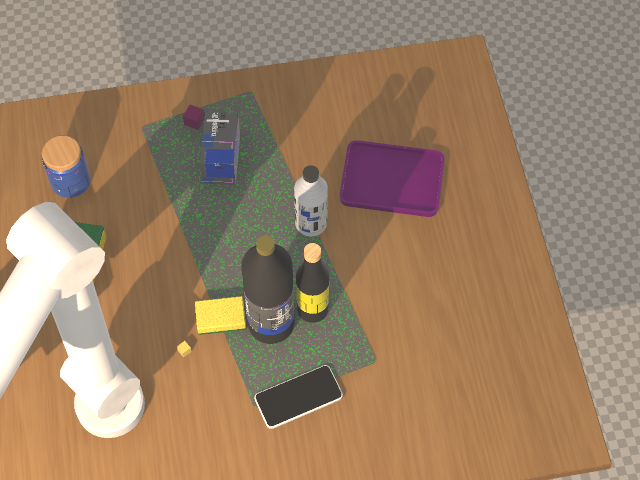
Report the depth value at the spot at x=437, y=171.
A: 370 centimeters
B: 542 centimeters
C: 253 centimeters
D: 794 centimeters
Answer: C
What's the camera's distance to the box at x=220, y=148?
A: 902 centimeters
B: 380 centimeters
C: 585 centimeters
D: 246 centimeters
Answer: D
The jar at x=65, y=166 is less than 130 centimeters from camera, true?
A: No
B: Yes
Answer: A
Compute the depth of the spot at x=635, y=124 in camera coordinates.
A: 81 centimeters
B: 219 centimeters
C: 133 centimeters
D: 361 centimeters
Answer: D
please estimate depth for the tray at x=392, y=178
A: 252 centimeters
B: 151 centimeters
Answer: A
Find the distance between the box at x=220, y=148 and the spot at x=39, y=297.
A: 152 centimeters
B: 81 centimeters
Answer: B
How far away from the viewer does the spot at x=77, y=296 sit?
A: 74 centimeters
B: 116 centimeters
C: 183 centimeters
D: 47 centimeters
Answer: C
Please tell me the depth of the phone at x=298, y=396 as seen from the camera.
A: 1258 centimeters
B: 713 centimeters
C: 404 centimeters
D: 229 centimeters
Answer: D
